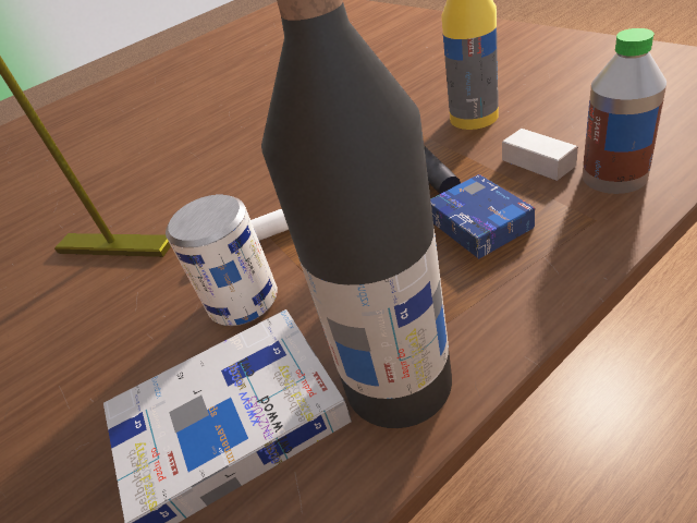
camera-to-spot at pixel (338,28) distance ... 251 mm
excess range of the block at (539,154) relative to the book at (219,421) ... 183 mm
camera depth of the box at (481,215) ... 541 mm
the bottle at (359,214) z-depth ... 281 mm
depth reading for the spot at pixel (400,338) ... 348 mm
